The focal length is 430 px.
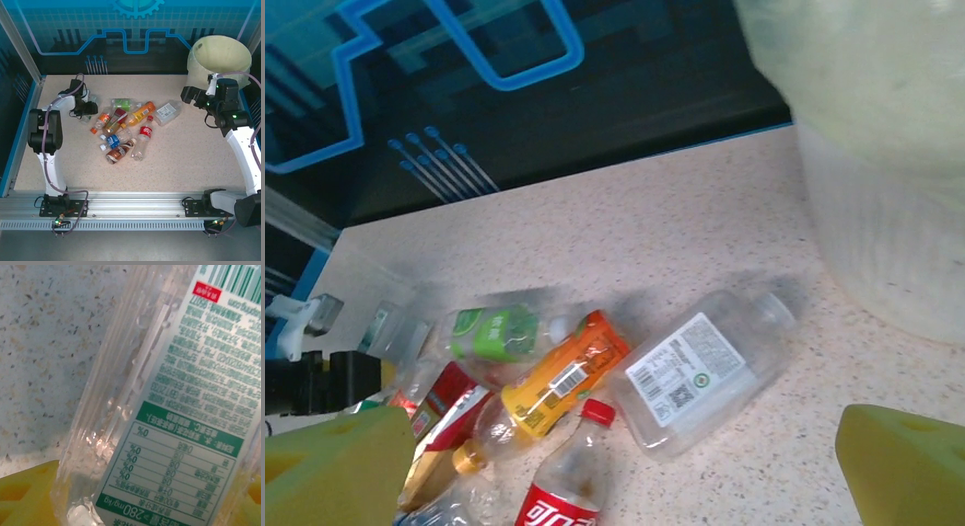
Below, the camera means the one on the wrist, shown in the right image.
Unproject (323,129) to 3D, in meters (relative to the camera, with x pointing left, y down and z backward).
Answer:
(0.423, -0.200, -0.611)

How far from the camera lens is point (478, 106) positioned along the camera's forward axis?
1.796 ft

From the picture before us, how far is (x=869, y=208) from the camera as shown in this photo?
23.8cm

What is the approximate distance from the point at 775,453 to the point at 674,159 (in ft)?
1.175

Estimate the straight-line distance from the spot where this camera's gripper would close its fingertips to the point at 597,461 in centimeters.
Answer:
31.9

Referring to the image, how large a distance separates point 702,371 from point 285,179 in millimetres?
774

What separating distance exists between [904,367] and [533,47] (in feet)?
1.548

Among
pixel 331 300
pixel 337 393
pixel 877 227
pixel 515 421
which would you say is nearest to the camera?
pixel 877 227

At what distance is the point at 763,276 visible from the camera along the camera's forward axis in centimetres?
42.0

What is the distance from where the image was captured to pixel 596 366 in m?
0.385

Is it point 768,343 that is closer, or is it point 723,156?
point 768,343

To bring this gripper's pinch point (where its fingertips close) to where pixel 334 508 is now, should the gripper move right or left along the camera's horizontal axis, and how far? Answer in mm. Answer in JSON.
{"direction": "left", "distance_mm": 48}

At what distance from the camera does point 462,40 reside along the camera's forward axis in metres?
0.472

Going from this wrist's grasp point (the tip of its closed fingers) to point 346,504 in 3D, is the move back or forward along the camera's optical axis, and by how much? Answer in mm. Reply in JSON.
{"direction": "back", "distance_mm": 21}

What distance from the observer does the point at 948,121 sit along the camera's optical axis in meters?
0.146

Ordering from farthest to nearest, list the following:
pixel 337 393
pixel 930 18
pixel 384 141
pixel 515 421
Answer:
pixel 384 141 > pixel 337 393 > pixel 515 421 > pixel 930 18

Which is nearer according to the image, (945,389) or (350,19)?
(945,389)

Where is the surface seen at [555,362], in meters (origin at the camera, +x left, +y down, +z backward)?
(0.057, 0.087, -0.396)

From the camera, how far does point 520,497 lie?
408 millimetres

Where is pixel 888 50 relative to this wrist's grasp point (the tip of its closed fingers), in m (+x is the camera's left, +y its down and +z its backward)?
(-0.089, -0.106, -0.048)

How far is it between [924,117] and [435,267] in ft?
2.042

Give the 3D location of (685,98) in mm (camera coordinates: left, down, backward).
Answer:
(-82, -200, -505)

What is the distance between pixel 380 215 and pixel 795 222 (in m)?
0.712

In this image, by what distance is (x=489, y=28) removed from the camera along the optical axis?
1.495ft

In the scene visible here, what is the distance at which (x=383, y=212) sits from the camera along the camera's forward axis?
77.7cm

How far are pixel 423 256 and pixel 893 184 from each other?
63.6cm

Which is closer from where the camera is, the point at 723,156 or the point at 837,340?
the point at 837,340
